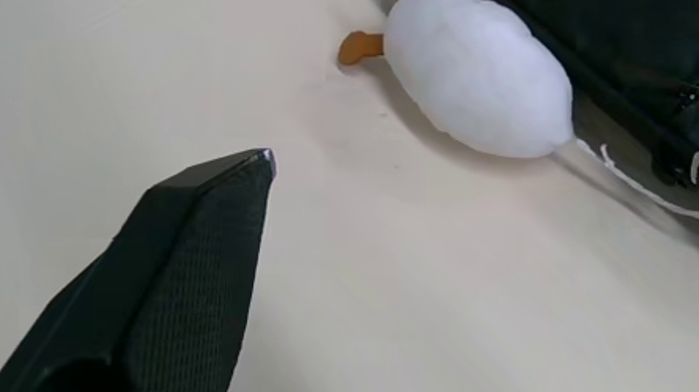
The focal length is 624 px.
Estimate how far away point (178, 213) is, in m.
0.072
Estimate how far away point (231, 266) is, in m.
0.082
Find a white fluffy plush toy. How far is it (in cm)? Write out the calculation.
Location: (479, 70)
Edge pixels: (387, 18), (572, 128)
Size in the image = sqrt((572 - 387)^2 + (128 - 18)^2) = 215 px
True size ≈ 9.5 cm
Depth = focal length * true size / size in the image = 624 * 9.5 / 215 = 27.6 cm
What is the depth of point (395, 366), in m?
0.229
